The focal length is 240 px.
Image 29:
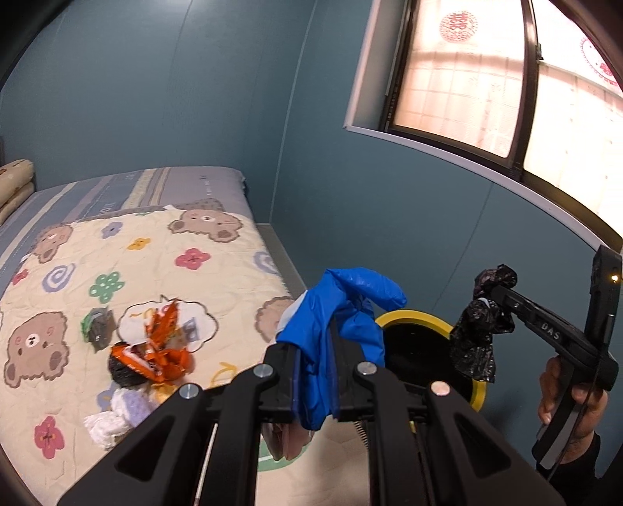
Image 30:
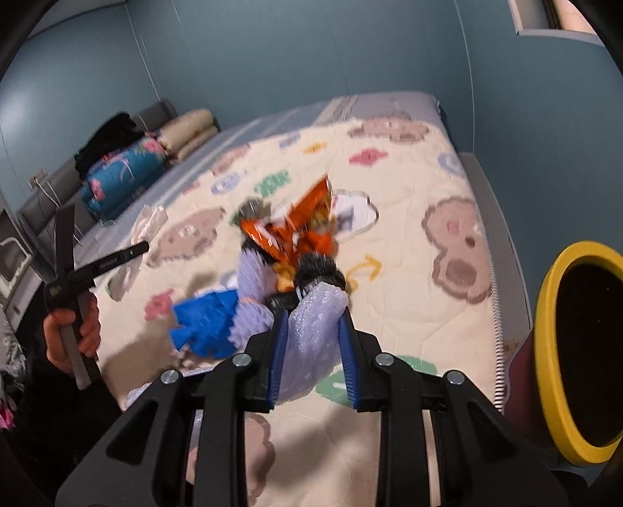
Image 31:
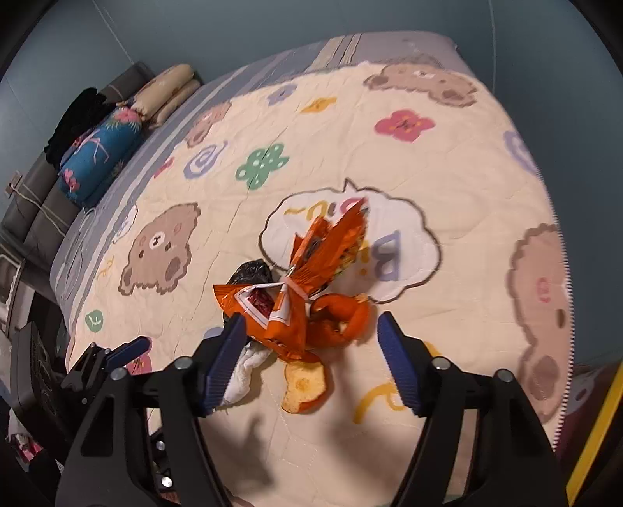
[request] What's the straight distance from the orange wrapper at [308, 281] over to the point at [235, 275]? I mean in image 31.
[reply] 3.4 inches
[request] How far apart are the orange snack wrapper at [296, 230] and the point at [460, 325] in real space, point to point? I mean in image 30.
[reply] 9.1 inches
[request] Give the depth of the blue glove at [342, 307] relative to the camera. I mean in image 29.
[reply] 4.9 inches
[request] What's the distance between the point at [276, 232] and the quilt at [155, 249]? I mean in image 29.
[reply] 50.0 inches
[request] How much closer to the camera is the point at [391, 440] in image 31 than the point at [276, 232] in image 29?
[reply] 64.0 inches
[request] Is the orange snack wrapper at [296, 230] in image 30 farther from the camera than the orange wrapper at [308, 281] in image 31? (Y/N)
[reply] Y
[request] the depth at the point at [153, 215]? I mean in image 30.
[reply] 11.2 inches
